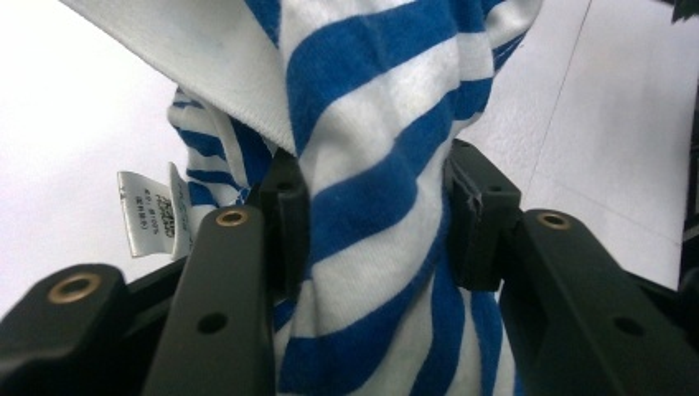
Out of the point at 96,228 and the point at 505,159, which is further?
the point at 505,159

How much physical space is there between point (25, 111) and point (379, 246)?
26.4 cm

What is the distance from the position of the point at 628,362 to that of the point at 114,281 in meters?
0.078

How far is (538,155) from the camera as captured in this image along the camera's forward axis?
255mm

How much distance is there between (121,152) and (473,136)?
0.762ft

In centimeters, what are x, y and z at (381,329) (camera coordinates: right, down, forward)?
(0.7, 2.7, 7.3)

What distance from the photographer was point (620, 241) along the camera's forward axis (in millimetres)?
237

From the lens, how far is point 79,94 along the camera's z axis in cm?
23.1

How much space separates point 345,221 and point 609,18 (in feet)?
1.264

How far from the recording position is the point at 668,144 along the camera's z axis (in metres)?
0.276

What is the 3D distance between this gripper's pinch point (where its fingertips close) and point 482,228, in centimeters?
3.9

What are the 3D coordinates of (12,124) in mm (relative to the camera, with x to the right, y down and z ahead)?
(-206, -45, 217)

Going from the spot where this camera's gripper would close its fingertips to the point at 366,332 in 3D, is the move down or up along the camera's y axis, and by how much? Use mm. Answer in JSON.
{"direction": "down", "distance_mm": 32}

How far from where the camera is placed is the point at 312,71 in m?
0.068

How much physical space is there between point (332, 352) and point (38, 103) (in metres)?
0.263

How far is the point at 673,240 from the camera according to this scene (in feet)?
0.796

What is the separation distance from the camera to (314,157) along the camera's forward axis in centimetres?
7.4

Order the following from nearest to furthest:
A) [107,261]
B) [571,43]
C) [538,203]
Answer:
1. [107,261]
2. [538,203]
3. [571,43]

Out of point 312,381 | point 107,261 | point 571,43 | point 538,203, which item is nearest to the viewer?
point 312,381

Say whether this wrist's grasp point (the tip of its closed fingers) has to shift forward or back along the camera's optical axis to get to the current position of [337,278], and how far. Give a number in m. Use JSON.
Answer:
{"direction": "back", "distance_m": 0.036}

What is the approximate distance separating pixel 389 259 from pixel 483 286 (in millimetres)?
29

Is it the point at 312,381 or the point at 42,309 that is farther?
the point at 312,381

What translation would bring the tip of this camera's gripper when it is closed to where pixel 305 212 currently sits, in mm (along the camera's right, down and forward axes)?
(-14, 8, -30)

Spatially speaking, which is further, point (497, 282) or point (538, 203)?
point (538, 203)

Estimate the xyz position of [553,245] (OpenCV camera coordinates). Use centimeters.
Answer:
(4.0, 0.9, 7.0)

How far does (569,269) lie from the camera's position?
0.208 ft

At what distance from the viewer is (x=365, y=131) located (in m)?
0.068
